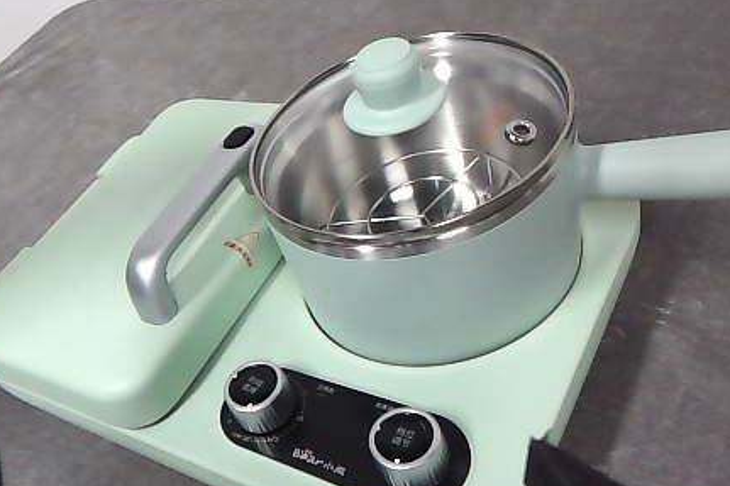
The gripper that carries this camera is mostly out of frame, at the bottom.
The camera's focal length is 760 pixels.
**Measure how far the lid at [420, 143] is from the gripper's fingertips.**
26.4 cm

